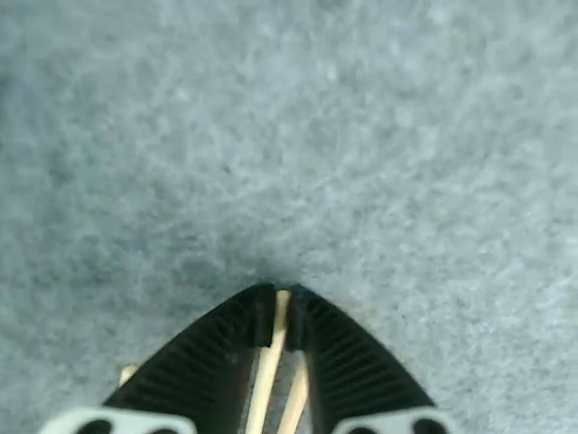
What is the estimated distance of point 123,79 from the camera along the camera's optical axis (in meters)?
0.086

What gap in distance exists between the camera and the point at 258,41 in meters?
0.082

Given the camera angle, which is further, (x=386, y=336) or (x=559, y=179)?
(x=386, y=336)

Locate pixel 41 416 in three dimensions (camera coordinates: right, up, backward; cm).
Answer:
(-9.1, -7.0, -14.3)

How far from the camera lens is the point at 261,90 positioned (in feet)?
0.283

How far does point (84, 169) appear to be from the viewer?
0.316 ft

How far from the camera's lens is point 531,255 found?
0.359 feet

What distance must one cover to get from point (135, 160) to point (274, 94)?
0.036 m

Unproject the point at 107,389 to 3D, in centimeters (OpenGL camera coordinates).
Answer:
(-6.4, -5.7, -13.6)

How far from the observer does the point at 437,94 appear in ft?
0.281

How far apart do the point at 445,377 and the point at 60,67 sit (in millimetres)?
139

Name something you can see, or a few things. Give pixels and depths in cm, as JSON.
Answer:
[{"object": "grey bench", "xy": [361, 136], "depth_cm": 9.1}, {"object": "wooden chopstick", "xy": [267, 372], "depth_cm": 12.4}]

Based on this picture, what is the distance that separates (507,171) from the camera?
0.314ft

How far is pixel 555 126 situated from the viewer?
0.090m

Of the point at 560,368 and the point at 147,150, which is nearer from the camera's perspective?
the point at 147,150

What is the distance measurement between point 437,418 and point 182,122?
7.8 cm

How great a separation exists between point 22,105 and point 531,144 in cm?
11.4

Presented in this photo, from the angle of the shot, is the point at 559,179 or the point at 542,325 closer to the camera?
the point at 559,179
